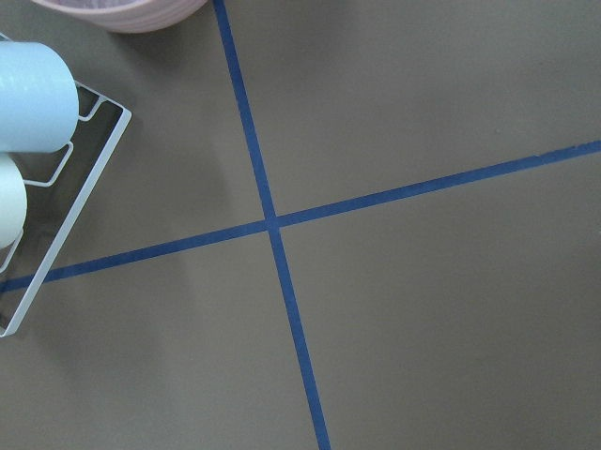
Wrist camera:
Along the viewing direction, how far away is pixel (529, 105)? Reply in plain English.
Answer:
372 millimeters from the camera.
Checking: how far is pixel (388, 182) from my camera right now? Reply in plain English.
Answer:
That's 374 millimeters.
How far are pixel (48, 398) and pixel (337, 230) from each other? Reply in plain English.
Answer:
I'd say 291 millimeters.
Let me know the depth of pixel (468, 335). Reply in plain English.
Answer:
Approximately 366 millimeters.
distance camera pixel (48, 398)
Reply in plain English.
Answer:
378 millimeters or so.
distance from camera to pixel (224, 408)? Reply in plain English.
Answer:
Maybe 371 millimeters.
